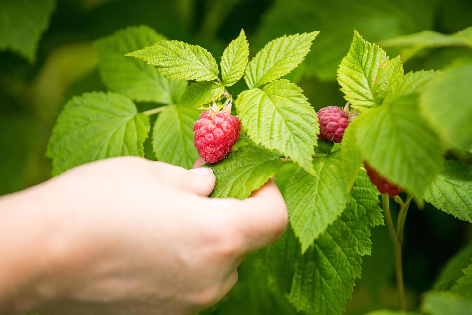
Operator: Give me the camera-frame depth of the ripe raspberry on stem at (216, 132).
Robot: 21.3 centimetres.
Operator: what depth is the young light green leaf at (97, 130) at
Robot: 28.4 centimetres.
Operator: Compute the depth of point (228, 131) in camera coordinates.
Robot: 21.5 centimetres.
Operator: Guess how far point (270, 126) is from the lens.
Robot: 20.6 centimetres.
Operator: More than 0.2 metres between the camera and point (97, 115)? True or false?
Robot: True.
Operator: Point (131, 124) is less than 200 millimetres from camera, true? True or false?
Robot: False.
